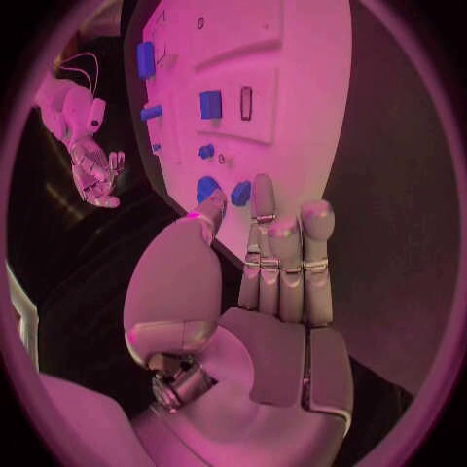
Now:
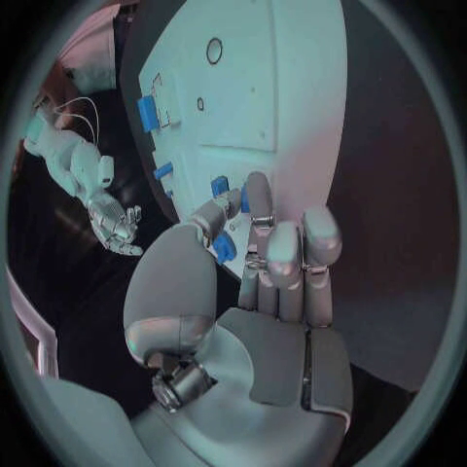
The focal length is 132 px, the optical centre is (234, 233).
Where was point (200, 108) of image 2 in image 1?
[200, 27]
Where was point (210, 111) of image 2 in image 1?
[210, 25]
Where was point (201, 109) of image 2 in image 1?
[201, 28]
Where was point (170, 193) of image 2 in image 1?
[157, 146]
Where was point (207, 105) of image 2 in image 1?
[208, 22]
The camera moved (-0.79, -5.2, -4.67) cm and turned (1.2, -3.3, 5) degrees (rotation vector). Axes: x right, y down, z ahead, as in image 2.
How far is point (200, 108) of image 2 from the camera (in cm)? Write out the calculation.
Same point in image 1: (200, 27)
Lens distortion: too large to triangulate
Estimated depth ≈ 11.8 cm
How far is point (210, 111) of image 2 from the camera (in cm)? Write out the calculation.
Same point in image 1: (210, 25)
Lens distortion: too large to triangulate
Estimated depth ≈ 11.2 cm
